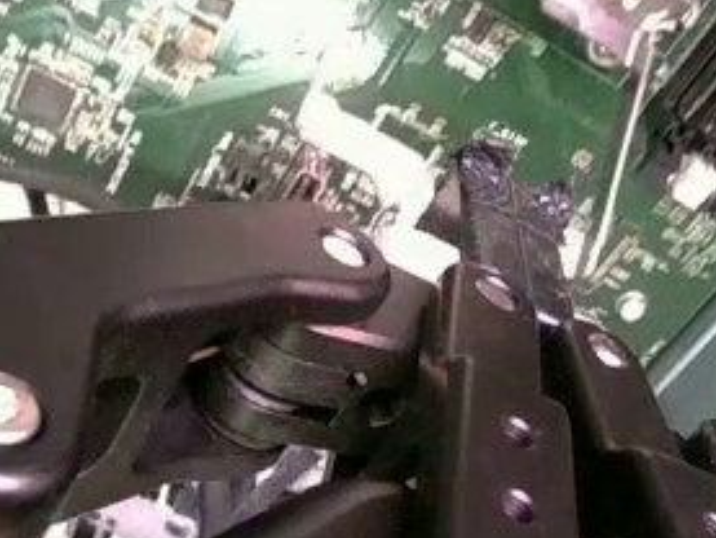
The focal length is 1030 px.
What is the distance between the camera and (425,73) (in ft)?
0.74

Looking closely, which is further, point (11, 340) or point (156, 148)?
point (156, 148)

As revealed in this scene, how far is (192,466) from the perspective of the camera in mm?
107

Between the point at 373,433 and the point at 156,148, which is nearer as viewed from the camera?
the point at 373,433

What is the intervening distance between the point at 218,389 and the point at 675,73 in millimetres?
151

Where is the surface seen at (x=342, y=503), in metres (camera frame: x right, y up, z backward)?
(-0.001, -0.019, -0.085)

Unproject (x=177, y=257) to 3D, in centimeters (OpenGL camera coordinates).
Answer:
(-1.7, 0.1, -9.9)

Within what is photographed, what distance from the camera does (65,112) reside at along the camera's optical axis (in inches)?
9.21

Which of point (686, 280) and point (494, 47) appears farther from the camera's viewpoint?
point (686, 280)

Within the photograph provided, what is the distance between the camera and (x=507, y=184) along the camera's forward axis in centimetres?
16.3

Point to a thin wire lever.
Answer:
[629, 135]

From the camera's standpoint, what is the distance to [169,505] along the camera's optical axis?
8.01 inches

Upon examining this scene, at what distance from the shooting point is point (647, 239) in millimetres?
246

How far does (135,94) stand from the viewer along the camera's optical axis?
0.23 m

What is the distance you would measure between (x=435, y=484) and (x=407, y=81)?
155mm

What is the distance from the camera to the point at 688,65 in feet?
0.72

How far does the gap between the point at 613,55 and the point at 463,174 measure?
0.251ft

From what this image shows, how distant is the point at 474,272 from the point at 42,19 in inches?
5.42
